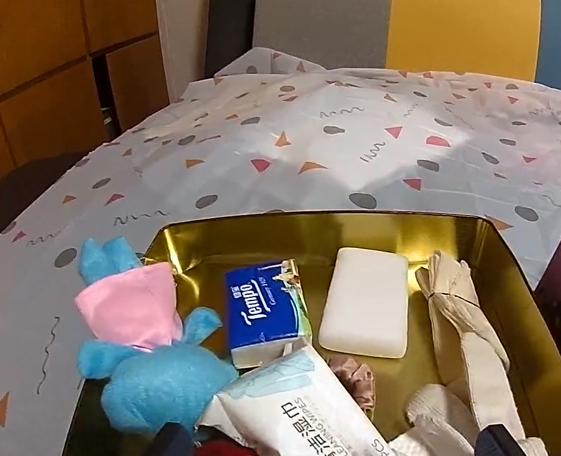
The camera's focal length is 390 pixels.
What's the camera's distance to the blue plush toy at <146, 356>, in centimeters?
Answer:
19
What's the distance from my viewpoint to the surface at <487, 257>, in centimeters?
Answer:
29
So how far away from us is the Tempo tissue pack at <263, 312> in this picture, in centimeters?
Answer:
25
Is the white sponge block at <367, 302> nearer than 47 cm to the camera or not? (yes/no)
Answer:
yes
